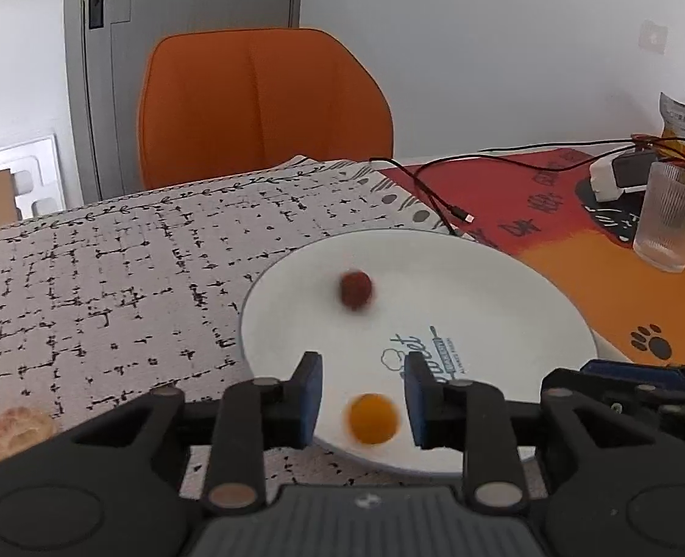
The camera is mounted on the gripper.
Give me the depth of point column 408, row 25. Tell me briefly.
Somewhere near 109.3 cm.
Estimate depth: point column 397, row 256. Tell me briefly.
32.8 cm.
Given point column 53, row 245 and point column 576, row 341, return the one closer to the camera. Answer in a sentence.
The nearer one is point column 576, row 341.
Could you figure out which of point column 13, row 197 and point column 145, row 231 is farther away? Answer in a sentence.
Point column 13, row 197, it's more distant.
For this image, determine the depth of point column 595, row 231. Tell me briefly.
Approximately 46.7 cm.
